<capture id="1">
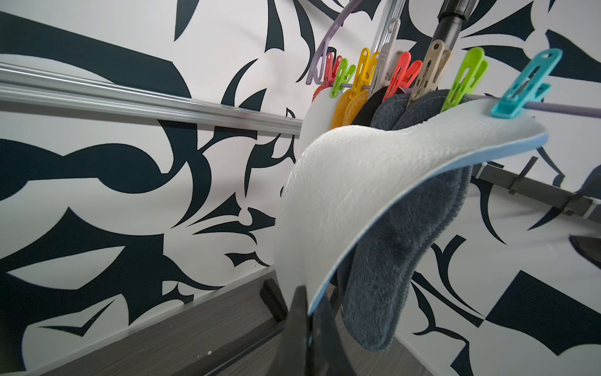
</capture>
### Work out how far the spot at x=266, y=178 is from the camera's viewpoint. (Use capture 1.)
52.5 centimeters.

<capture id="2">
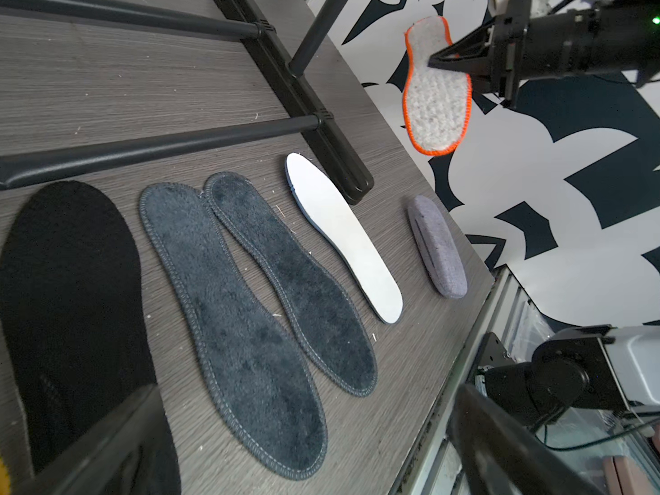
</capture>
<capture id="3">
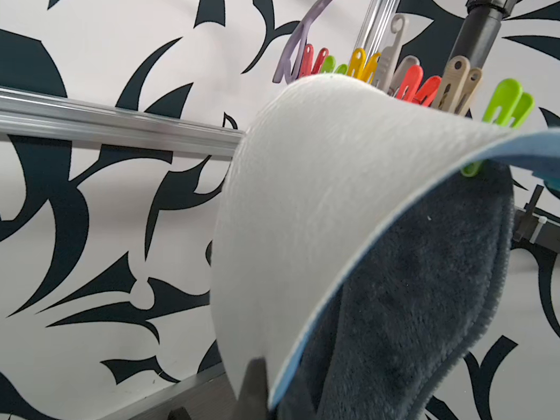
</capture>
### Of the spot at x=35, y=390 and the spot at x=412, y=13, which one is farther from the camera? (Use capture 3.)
The spot at x=412, y=13.

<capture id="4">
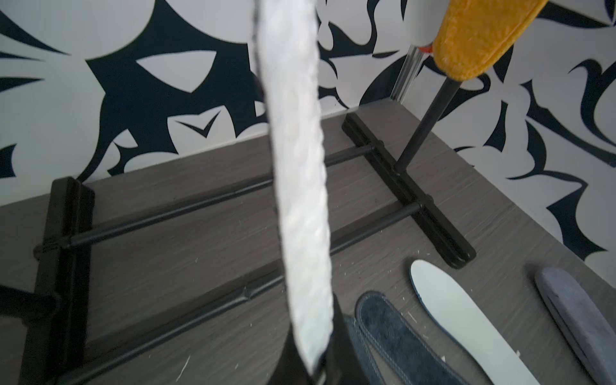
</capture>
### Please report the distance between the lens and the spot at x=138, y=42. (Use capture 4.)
31.2 centimeters.

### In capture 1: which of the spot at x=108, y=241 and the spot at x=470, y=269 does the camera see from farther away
The spot at x=470, y=269.

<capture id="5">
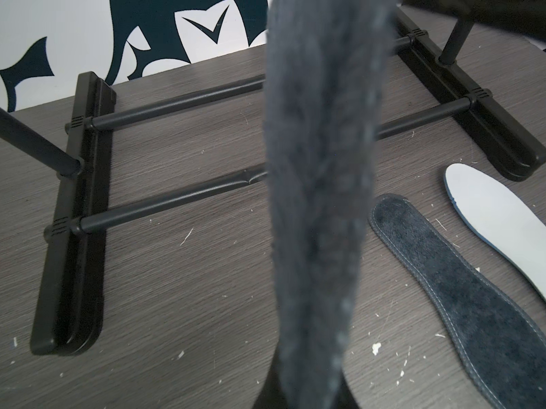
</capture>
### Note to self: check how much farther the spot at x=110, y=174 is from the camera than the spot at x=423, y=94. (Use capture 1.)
15.0 centimeters.

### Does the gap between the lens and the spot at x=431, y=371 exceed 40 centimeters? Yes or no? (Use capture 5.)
No.

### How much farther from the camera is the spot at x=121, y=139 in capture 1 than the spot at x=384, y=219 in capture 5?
4.1 centimeters.

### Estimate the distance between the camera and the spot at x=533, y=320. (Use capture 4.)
34.2 centimeters.

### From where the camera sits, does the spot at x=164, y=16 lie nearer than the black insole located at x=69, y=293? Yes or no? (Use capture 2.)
No.

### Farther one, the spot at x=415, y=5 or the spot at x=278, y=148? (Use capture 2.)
The spot at x=415, y=5.

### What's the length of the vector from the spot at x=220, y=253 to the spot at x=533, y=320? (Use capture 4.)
50.7 centimeters.

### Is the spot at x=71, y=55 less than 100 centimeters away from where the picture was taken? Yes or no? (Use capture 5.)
Yes.

